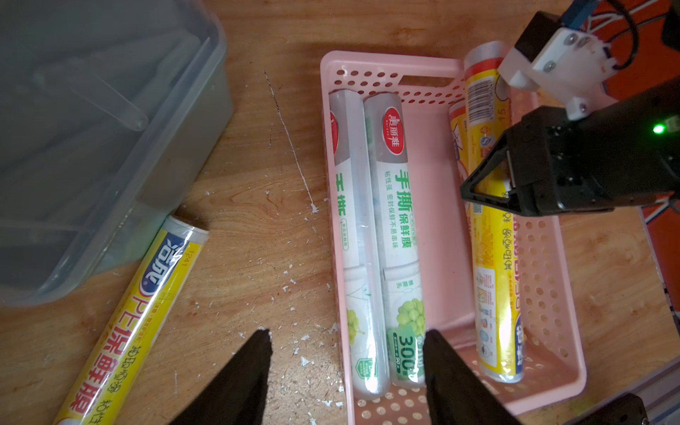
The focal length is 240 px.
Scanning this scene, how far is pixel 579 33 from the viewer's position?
0.180m

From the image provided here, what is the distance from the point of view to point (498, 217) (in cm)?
24.3

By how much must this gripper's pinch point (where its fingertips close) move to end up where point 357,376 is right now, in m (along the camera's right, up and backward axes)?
(0.016, -0.107, -0.141)

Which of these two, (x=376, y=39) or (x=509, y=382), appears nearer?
(x=509, y=382)

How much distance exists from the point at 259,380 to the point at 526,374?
306 millimetres

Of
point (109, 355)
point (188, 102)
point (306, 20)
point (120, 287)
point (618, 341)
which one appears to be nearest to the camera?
point (188, 102)

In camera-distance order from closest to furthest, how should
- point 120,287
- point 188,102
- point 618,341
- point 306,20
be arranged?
point 188,102 → point 120,287 → point 306,20 → point 618,341

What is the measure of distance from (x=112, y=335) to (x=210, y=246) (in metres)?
0.101

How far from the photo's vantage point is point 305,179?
0.295m

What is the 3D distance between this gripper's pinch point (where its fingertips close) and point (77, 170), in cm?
16.3

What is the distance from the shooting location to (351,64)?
23.8cm

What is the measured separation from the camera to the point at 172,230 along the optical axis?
0.225 meters

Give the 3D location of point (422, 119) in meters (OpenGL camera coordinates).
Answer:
(0.115, 0.117, -0.336)

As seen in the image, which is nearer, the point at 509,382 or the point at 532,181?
the point at 532,181

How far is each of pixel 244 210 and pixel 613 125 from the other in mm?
314

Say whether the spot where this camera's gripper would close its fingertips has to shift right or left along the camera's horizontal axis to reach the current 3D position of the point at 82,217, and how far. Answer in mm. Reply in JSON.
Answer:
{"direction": "left", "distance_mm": 154}

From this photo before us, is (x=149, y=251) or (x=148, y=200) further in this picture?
(x=149, y=251)

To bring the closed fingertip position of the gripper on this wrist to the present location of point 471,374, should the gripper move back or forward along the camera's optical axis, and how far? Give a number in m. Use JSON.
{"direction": "back", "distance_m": 0.023}

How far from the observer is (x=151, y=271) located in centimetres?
21.6

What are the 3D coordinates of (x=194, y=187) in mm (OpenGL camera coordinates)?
(-165, 21, -268)

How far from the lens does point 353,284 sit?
24.4cm

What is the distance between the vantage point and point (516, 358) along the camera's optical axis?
24.3 cm

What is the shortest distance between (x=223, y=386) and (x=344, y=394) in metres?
0.263

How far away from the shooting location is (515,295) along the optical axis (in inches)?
9.60

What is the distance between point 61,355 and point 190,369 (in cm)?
11.5

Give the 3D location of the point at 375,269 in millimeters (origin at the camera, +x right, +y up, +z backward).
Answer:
(37, -62, -255)

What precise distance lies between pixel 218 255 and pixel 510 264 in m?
0.309
